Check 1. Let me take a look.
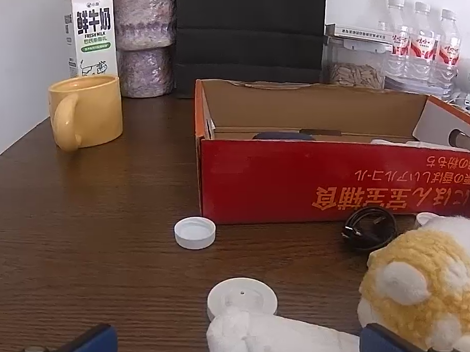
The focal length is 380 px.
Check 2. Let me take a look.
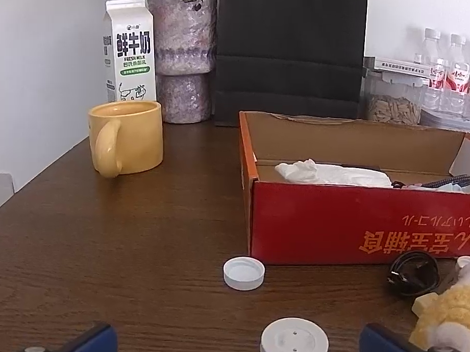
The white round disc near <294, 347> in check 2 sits 0.212m from the camera.
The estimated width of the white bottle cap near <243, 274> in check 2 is 0.029m.
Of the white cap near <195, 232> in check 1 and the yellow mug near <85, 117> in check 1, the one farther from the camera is the yellow mug.
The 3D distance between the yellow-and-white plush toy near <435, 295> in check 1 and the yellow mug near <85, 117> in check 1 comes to 0.411m.
